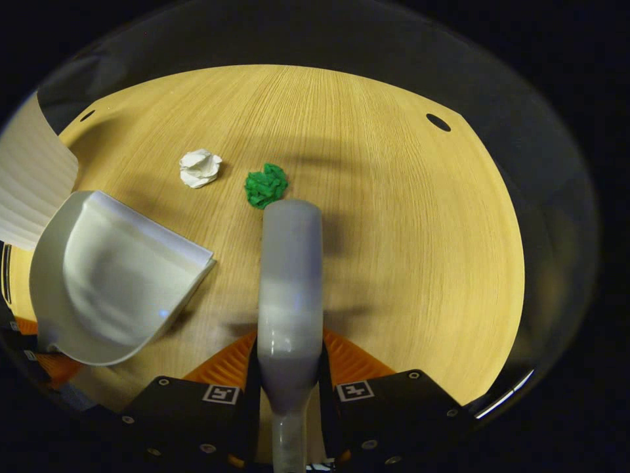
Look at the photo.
What's the straight distance from the green wad @ (266, 185) over to the broom @ (291, 263)?
The 3D distance between the green wad @ (266, 185) and the broom @ (291, 263) comes to 86 millimeters.
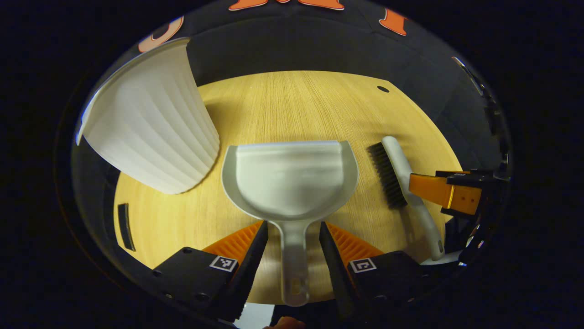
What's the straight distance from the dustpan @ (290, 180) over to point (298, 180)?
The 3D distance between the dustpan @ (290, 180) and point (298, 180) comes to 11 millimeters.
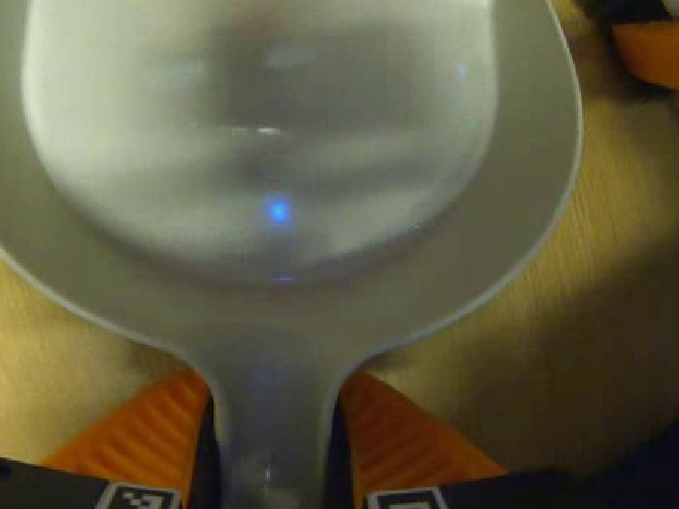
What's the straight distance from the desktop @ (15, 331) over to the dustpan @ (261, 107)?
The 3D distance between the desktop @ (15, 331) and the dustpan @ (261, 107) comes to 123 millimeters.
